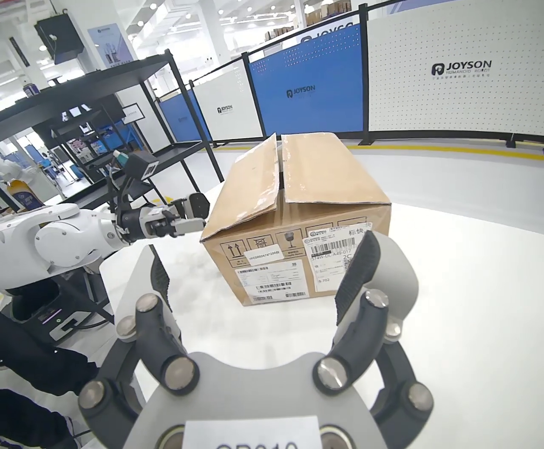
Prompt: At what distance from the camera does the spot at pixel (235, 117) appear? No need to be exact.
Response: 315 cm.

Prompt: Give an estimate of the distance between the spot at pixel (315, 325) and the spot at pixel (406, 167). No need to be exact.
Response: 185 cm.

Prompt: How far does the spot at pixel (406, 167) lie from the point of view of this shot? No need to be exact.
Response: 164 cm.

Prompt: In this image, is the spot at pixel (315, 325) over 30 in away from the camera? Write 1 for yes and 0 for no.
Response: 0

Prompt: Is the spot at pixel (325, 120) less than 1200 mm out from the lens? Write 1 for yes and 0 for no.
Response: 0

